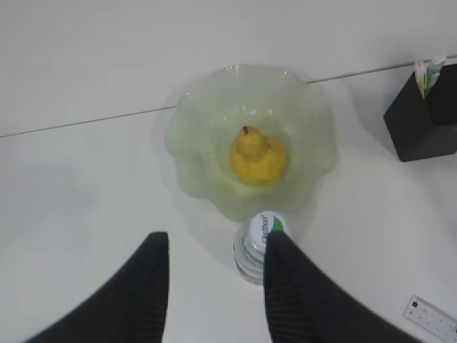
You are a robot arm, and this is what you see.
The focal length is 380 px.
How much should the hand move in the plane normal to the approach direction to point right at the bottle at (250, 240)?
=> Right by 3.2 cm and down by 11.0 cm.
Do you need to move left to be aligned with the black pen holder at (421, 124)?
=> Nope.
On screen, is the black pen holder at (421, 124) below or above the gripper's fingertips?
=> Above.
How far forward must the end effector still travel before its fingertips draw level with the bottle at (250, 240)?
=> 17.8 cm.
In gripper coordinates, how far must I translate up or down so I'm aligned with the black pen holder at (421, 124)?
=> Down by 5.0 cm.
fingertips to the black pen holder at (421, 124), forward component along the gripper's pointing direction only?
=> 32.6 cm.
